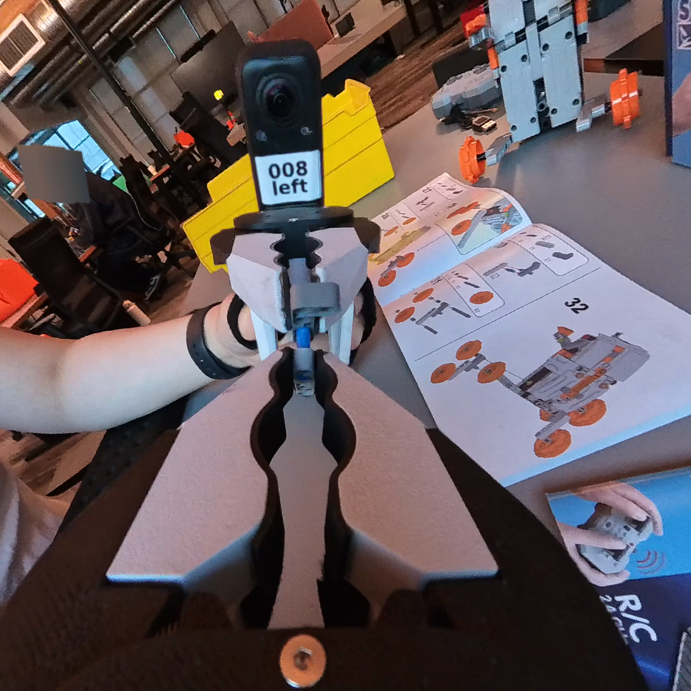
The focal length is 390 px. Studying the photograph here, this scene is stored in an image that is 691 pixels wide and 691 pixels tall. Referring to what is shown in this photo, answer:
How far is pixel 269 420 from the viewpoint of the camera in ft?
0.320

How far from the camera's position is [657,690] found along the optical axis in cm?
11.2

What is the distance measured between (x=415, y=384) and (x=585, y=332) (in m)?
0.092

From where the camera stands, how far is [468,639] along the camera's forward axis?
5.0 centimetres

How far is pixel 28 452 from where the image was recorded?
2.487m

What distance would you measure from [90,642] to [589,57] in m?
0.638

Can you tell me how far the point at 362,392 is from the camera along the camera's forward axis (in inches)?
4.25

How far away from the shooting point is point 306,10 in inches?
98.76

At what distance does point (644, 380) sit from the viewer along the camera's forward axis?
187 millimetres

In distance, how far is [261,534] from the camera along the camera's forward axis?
2.61 inches

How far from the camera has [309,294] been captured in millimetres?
124

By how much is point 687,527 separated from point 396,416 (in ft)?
0.378

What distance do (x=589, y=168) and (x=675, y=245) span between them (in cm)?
12.5

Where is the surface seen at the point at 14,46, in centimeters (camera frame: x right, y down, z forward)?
(-414.9, -366.0, 498.9)

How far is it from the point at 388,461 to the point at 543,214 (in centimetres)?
29.8

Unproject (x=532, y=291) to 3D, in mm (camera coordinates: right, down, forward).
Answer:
(112, -29, 259)

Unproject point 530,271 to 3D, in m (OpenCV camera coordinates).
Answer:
(0.116, -0.044, 0.272)
